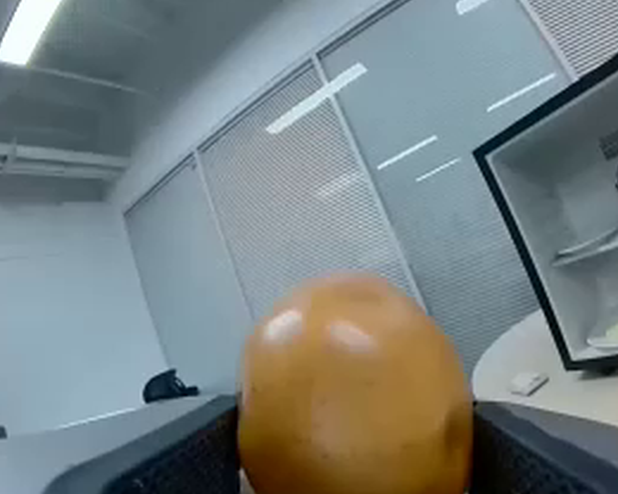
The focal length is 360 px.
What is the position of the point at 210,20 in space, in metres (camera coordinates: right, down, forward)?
(-0.758, -1.653, 2.355)

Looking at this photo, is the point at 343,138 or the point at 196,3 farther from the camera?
the point at 196,3

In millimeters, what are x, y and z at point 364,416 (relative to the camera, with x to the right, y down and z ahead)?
(11, 36, 71)

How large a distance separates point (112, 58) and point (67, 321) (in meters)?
2.218

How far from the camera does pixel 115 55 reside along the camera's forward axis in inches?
108.79

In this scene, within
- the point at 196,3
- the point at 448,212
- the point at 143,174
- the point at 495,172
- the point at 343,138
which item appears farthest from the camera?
the point at 143,174

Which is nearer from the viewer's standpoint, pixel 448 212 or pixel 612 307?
pixel 612 307

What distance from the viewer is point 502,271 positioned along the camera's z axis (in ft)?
4.807

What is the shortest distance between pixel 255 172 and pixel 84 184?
1902 millimetres

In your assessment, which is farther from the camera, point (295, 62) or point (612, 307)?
point (295, 62)

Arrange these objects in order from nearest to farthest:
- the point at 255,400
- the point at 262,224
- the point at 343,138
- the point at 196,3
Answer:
the point at 255,400 < the point at 343,138 < the point at 262,224 < the point at 196,3

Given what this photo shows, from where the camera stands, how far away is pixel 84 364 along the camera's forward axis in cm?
241.9

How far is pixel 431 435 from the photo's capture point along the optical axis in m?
0.071

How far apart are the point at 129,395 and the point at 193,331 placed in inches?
28.76

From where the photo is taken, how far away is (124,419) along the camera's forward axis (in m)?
0.071

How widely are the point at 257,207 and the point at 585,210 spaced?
1811mm

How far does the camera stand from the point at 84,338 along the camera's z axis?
250.0cm

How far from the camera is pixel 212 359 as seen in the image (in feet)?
8.277

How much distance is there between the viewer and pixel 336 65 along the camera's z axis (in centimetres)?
184.5

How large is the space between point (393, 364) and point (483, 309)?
1664 millimetres

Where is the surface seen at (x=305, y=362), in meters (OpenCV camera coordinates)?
(-0.001, 0.025, 0.076)

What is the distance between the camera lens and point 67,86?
2.778 meters

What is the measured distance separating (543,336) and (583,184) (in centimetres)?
44.7
